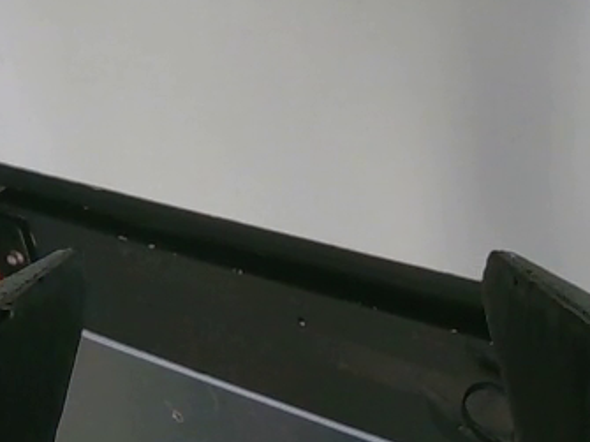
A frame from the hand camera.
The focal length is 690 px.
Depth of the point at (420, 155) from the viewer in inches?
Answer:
Around 15.0 in.
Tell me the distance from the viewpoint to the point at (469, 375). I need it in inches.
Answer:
It's 17.6 in away.
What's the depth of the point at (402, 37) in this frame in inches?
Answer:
It's roughly 13.7 in from the lens.
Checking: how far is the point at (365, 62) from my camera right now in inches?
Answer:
Looks like 14.4 in.
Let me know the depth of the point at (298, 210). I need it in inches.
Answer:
Maybe 17.4 in.
